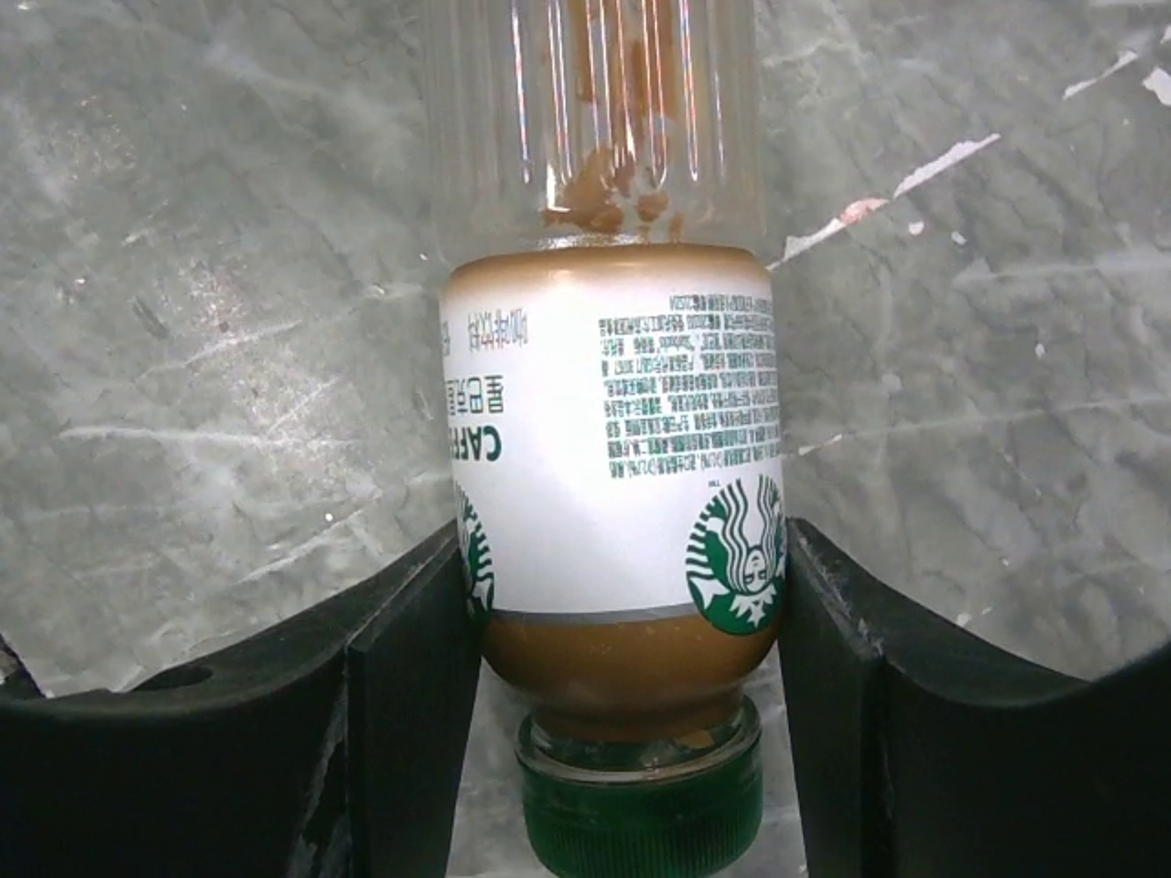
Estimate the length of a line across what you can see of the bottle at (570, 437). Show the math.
Real size ≈ 5.0 cm
Endpoints: (451, 445), (778, 424)
Apparent size = √((778 - 451)² + (445 - 424)²) = 328 px
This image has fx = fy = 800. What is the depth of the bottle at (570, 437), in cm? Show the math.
Depth = focal length × real size / apparent size = 800 × 5.0 / 328 = 12.2 cm
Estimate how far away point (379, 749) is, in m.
0.092
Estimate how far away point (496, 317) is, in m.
0.114
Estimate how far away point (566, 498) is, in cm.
11.1
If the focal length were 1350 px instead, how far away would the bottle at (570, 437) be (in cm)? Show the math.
Depth = focal length × real size / apparent size = 1350 × 5.0 / 328 = 20.6 cm
